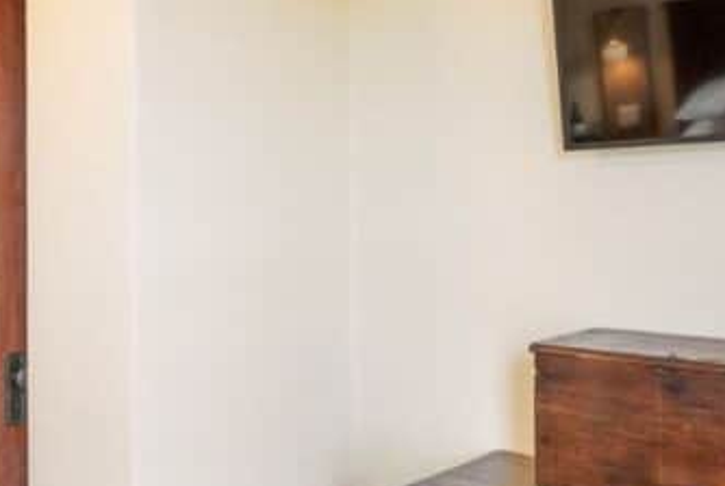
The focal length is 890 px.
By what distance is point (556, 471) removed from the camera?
1.72 meters

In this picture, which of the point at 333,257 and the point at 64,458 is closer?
the point at 64,458

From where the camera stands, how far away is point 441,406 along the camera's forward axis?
90.8 inches

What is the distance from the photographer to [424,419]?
234 centimetres

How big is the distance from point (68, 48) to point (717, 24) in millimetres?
1359

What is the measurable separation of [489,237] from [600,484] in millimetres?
754

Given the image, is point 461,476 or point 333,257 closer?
point 461,476

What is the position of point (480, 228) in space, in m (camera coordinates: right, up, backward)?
(0.28, 0.03, -2.26)

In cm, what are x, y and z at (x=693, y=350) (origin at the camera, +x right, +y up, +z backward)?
(60, -20, -171)

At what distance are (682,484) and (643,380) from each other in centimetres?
19

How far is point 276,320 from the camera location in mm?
2238

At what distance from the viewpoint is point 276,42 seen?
226 centimetres

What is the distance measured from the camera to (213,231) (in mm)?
2066

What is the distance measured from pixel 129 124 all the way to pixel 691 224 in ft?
3.92

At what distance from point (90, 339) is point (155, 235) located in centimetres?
30

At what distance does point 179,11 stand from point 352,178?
2.30 ft

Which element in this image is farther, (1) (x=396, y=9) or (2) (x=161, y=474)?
(1) (x=396, y=9)

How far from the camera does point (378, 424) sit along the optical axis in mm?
2425

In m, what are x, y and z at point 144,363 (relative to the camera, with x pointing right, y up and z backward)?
(-0.48, -0.26, -1.89)

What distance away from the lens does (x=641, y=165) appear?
6.67 feet

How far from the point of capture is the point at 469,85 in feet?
7.51
